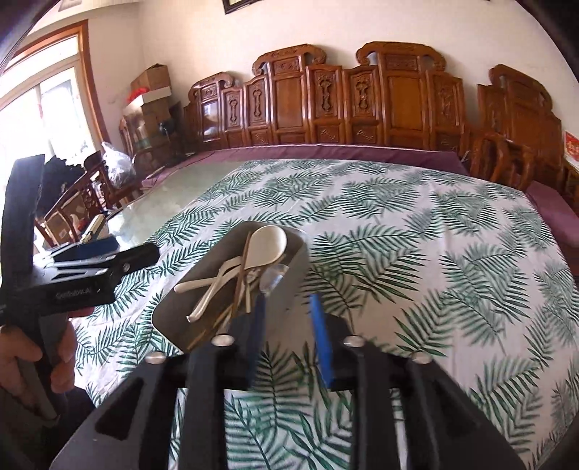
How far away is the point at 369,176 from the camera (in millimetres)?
518

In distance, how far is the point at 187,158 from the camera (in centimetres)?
156.8

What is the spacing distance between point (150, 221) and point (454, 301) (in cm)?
69.3

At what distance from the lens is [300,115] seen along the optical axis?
120.2 cm

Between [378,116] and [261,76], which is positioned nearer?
[378,116]

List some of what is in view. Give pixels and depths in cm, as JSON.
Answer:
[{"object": "carved wooden bench", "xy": [344, 105], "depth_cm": 105.8}, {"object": "purple cushion", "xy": [325, 154], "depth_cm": 102.4}, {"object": "tray", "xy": [289, 289], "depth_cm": 25.9}]

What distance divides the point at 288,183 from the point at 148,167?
4.971 feet

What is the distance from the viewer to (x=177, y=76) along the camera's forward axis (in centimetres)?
141.4

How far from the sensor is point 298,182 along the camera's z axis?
54.4cm

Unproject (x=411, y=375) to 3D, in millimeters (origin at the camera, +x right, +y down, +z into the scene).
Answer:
(44, 47, 60)

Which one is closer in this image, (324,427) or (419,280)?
(324,427)

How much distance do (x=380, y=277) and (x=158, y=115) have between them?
2070 millimetres

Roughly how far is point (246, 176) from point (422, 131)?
96.9 cm

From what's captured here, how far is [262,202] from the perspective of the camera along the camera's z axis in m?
0.491

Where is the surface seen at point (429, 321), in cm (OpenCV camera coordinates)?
(16.4, 9.0, 21.0)

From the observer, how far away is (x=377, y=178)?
50.2cm

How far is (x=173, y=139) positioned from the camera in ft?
5.060

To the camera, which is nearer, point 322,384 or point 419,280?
point 322,384
